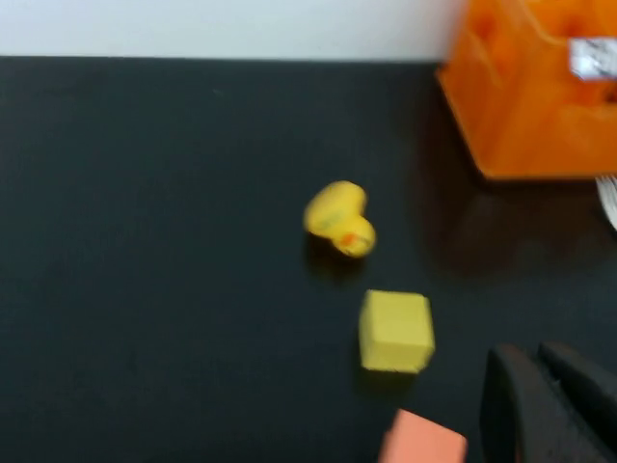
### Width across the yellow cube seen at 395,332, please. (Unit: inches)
2.0 in

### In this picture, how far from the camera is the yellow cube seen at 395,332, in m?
0.362 m

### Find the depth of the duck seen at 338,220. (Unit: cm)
41.7 cm

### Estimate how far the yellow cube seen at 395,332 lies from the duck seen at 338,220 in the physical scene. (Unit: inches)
3.8 in

